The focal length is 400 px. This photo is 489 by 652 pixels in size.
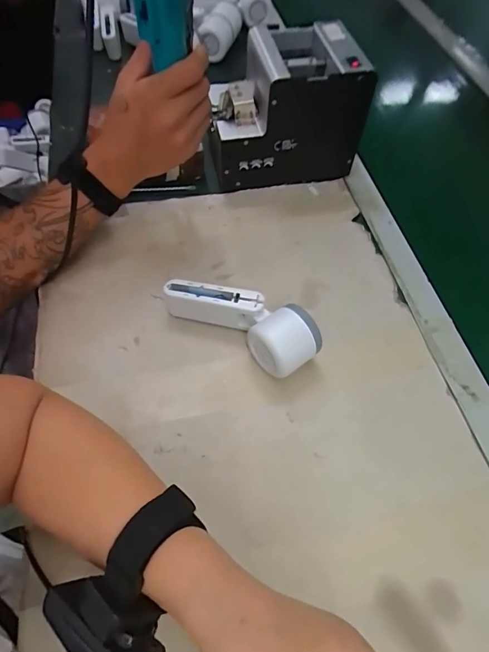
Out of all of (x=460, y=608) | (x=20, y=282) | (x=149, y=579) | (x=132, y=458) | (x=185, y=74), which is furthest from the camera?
(x=20, y=282)

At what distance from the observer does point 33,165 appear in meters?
0.93

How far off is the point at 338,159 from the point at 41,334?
41.6cm

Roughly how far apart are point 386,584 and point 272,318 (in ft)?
0.78

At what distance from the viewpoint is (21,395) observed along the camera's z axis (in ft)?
0.89

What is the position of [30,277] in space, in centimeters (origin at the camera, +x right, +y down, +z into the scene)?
(-22.7, -5.2, 42.8)

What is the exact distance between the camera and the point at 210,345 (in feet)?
1.40

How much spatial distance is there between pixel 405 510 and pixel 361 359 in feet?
0.49

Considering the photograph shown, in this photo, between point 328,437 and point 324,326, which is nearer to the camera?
point 328,437

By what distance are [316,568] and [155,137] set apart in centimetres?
40.9

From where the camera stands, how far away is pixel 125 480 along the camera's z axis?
0.843 ft

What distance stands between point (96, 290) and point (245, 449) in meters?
0.24

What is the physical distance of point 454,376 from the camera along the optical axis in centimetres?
41.6

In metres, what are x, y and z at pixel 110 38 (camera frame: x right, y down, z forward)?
(-0.217, -0.465, 0.655)

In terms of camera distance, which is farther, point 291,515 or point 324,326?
point 324,326

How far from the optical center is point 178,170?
52.4 centimetres

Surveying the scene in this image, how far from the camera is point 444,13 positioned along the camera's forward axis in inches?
49.32

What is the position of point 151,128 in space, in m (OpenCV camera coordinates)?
(-0.089, -0.190, 0.389)

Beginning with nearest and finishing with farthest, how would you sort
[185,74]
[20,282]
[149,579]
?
[149,579] < [185,74] < [20,282]

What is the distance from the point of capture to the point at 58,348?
0.41m

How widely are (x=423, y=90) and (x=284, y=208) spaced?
112.2 cm

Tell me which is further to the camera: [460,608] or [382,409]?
[382,409]

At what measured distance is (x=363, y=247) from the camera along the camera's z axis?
1.627ft
